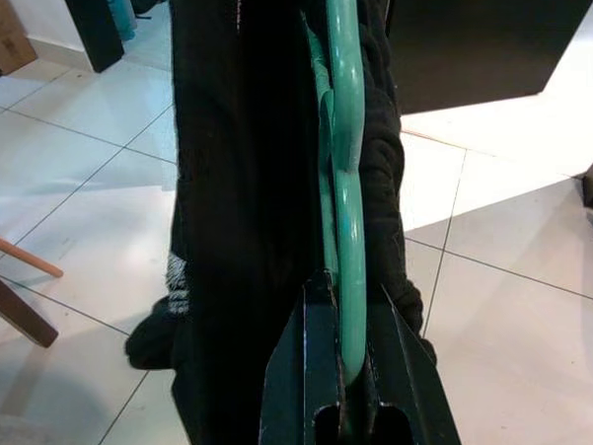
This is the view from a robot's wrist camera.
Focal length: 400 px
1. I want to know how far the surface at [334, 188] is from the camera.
2.9 inches
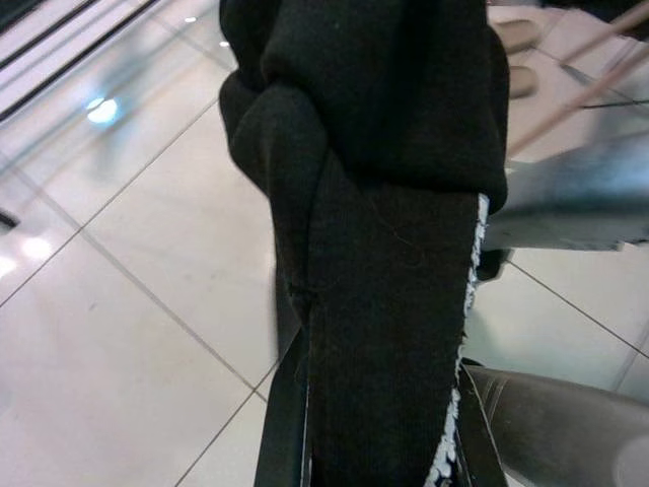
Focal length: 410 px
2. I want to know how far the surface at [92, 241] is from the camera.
34.7 inches
